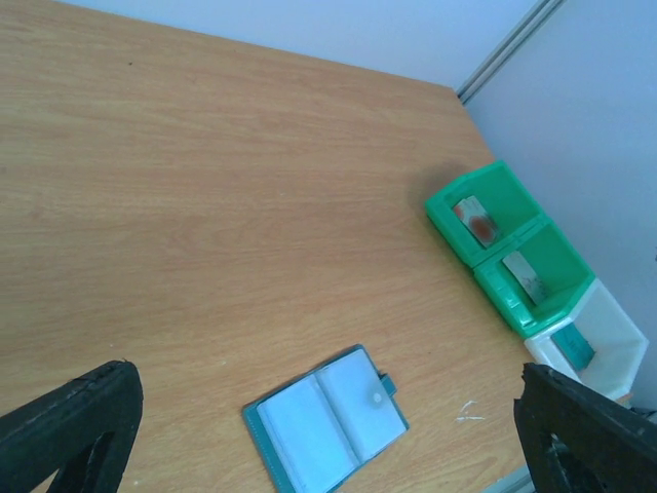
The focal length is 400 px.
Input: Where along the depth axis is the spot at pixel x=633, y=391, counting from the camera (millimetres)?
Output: Its depth is about 698 mm.
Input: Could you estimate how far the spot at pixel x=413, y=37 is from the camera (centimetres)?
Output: Estimated at 75.8 cm.
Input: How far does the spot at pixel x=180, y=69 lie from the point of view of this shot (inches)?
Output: I'd estimate 21.7 in.
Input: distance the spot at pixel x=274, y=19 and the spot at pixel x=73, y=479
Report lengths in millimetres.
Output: I get 688 mm.
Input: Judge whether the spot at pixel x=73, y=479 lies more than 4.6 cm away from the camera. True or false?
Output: true
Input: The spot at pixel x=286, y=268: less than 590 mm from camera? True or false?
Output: true
